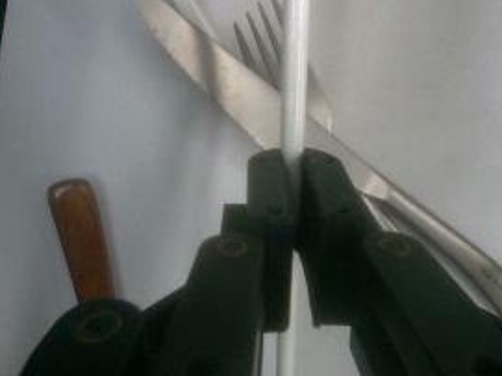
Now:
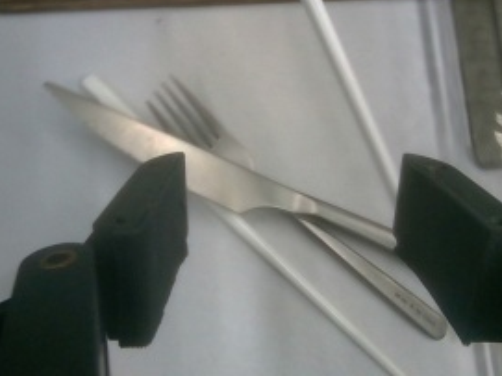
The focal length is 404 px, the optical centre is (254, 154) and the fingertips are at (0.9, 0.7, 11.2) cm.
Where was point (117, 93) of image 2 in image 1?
out of view
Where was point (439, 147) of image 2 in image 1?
out of view
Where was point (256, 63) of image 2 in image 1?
out of view
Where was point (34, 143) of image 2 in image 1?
[90, 39]
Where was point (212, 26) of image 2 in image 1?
out of view
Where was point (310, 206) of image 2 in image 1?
[383, 190]
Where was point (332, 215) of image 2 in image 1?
[402, 205]
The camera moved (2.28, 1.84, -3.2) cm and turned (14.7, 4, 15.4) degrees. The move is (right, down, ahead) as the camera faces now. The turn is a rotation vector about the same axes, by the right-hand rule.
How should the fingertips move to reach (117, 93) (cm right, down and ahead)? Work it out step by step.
Same point in image 1: out of view, so can't triangulate
Depth by eye ~ 19.0 cm
Right of the camera = (x - centre x) * depth / focal length = (117 - 254) * 19.0 / 404 = -6.4 cm
Down from the camera = (y - centre y) * depth / focal length = (93 - 154) * 19.0 / 404 = -2.9 cm
Offset = (right, down, depth) - fingertips = (-6.4, -2.9, 19.0) - (0.9, 0.7, 11.2) = (-7.3, -3.6, 7.8) cm
Would closing now pinch that exact spot? no
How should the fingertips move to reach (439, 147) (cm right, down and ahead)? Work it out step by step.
Same point in image 1: out of view, so can't triangulate
Depth by eye ~ 23.3 cm
Right of the camera = (x - centre x) * depth / focal length = (439 - 254) * 23.3 / 404 = 10.7 cm
Down from the camera = (y - centre y) * depth / focal length = (147 - 154) * 23.3 / 404 = -0.4 cm
Offset = (right, down, depth) - fingertips = (10.7, -0.4, 23.3) - (0.9, 0.7, 11.2) = (9.8, -1.1, 12.1) cm
Would closing now pinch that exact spot? no
